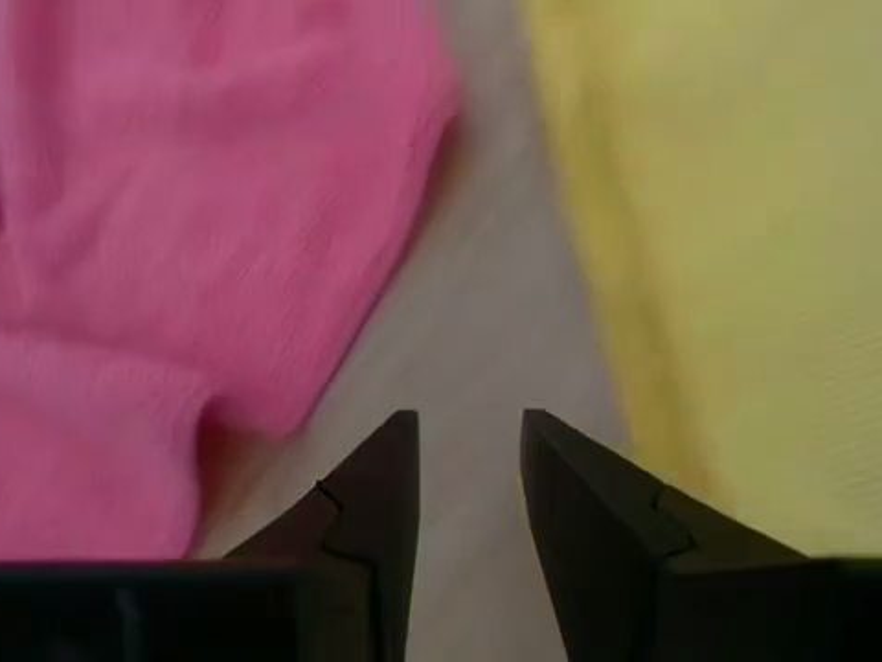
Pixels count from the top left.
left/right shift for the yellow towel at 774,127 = right 7.5 cm
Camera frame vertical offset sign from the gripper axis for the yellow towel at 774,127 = up
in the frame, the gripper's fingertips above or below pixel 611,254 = below
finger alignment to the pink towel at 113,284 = left 11.6 cm; up 0.2 cm
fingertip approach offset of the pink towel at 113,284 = 10.1 cm
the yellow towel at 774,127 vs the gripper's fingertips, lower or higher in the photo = higher
